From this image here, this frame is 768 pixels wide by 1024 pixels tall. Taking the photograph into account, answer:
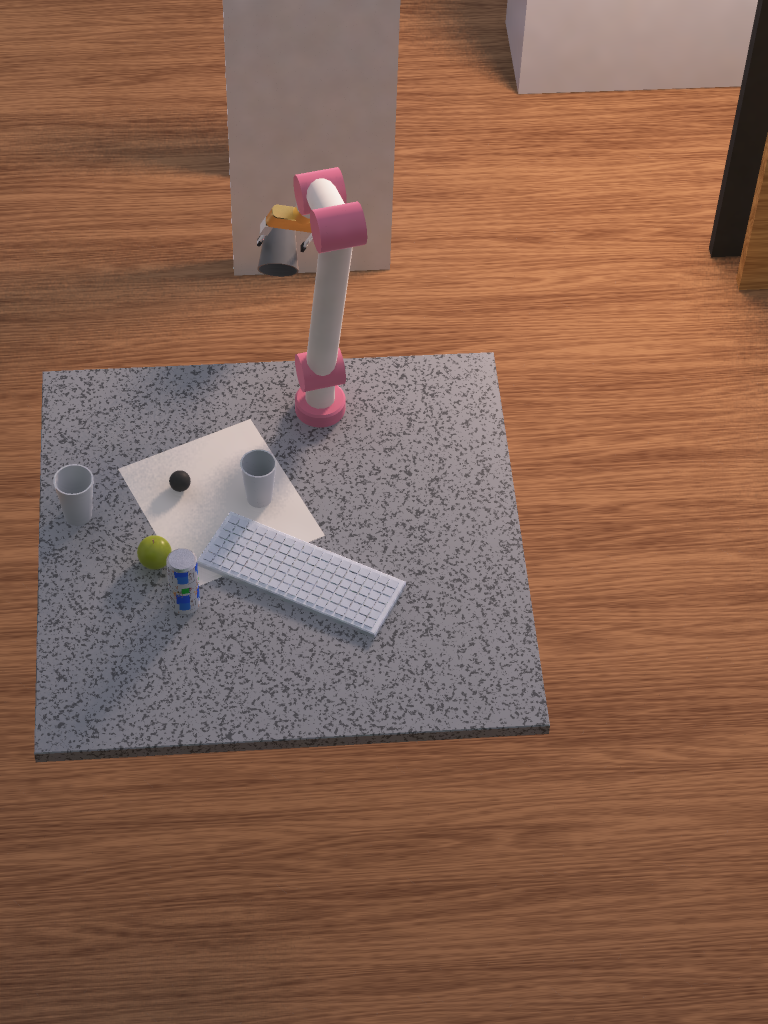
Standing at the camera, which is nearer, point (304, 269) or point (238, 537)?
point (238, 537)

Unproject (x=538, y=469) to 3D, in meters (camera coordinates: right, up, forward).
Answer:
(0.365, 0.101, 5.141)

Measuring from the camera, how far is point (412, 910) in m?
4.414

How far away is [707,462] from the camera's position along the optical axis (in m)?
5.168

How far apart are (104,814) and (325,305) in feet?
4.315

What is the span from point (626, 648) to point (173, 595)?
1.364 m

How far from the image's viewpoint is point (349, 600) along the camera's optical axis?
3872 mm

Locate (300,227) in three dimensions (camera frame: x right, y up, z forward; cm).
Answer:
(-15.7, 53.3, 407.7)

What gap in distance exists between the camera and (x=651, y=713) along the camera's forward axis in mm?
4724

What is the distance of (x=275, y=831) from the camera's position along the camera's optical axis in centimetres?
451.9

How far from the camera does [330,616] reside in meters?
3.855

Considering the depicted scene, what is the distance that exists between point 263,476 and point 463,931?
1086 mm

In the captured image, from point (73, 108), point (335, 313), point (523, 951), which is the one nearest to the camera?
point (335, 313)

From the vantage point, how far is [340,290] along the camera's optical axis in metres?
3.779

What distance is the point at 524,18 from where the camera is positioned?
18.941ft

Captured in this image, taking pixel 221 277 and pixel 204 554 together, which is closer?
pixel 204 554

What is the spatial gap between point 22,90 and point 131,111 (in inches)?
12.26
